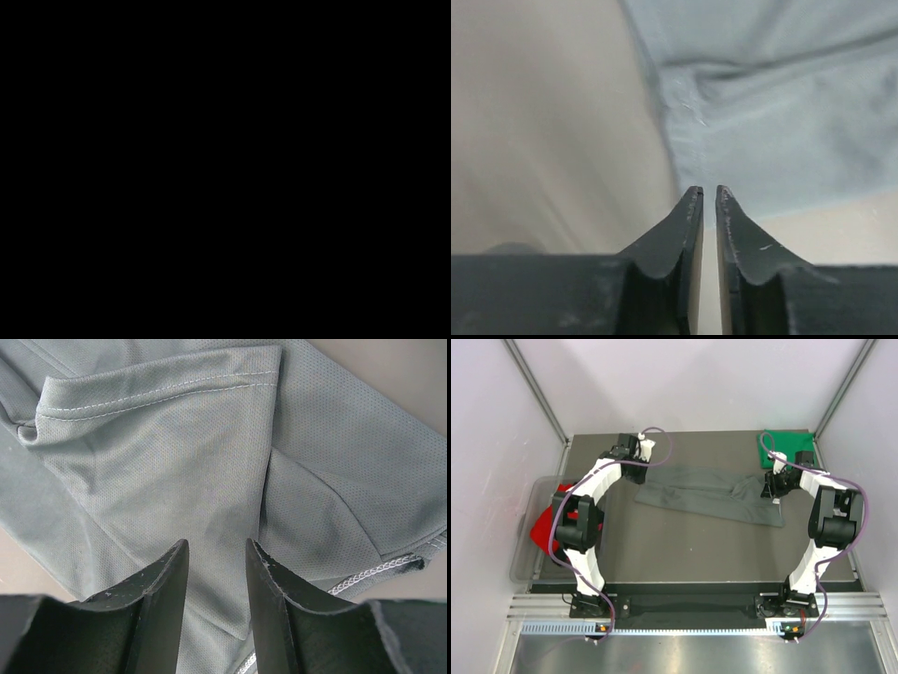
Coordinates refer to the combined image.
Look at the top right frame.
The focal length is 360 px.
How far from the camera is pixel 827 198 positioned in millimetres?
244

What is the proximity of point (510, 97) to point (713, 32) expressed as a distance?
5.52 inches

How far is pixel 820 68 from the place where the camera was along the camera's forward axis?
219 millimetres

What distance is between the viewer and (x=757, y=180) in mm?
245

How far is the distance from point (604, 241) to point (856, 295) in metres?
0.253

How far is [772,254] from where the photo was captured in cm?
8.0

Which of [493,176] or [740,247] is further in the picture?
[493,176]

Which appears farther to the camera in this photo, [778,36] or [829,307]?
[778,36]

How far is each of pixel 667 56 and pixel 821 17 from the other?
9.8 centimetres

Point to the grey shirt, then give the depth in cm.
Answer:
(822, 92), 22.3 cm

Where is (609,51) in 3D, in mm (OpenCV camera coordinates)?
(-41, -73, 231)

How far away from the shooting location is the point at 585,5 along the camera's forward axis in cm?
22.4

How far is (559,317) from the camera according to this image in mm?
33

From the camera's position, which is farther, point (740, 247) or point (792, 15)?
point (792, 15)

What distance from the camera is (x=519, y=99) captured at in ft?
0.809

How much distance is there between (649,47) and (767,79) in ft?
0.254

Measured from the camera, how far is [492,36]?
0.771 ft

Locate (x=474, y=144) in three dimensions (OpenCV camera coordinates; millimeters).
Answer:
(-136, -16, 259)
